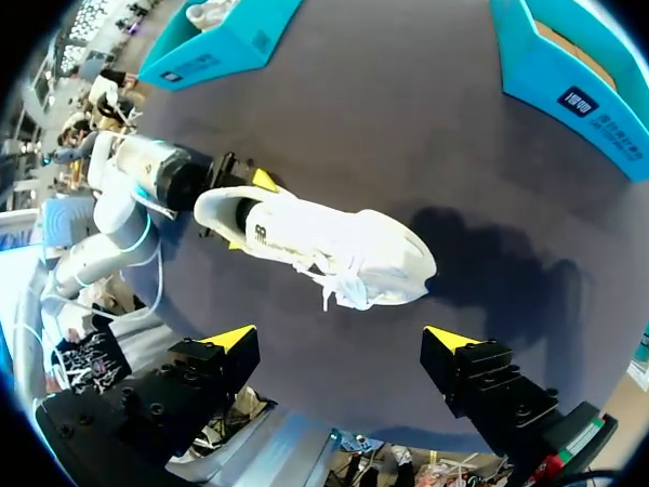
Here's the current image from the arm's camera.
**Could you estimate how far pixel 270,147 is from the camera?
A. 721 millimetres
B. 154 millimetres
C. 333 millimetres**
C.

**distance camera pixel 458,169
A. 1158 millimetres
B. 531 millimetres
C. 244 millimetres**
C.

**Can you tell me which is farther away, pixel 451,186 or pixel 468,343?
A. pixel 468,343
B. pixel 451,186**
B.

**What's the camera's distance to pixel 372,203?
A. 142 millimetres
B. 287 millimetres
C. 582 millimetres**
B.

